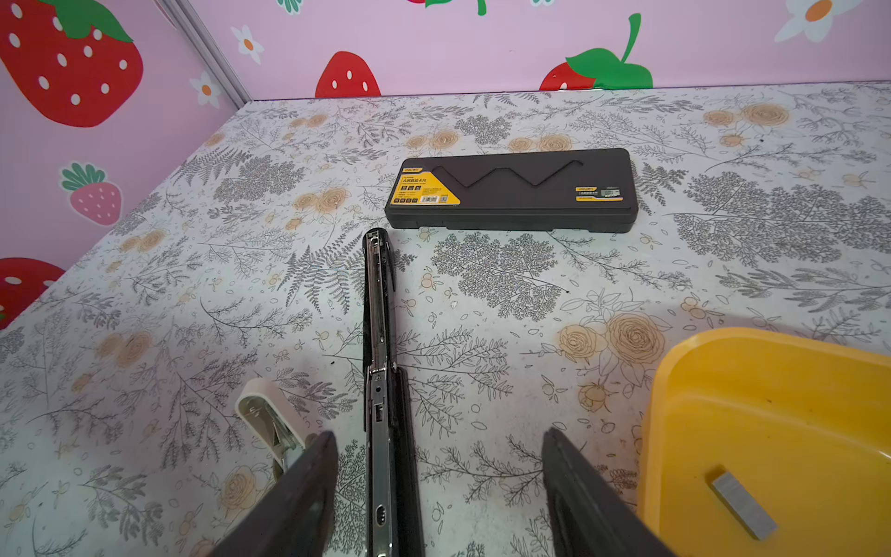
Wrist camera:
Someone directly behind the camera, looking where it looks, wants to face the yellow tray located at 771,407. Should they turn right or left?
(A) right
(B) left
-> A
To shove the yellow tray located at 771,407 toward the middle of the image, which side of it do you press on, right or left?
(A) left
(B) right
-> B
